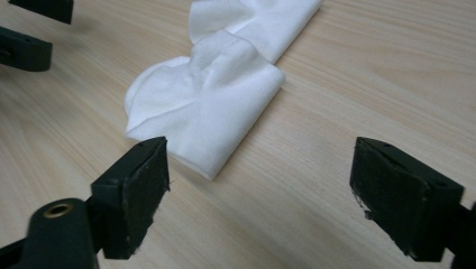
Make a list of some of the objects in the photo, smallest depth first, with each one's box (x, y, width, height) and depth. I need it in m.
1. white cloth: [125, 31, 159, 148], 0.147 m
2. white cloth: [189, 0, 134, 63], 0.180 m

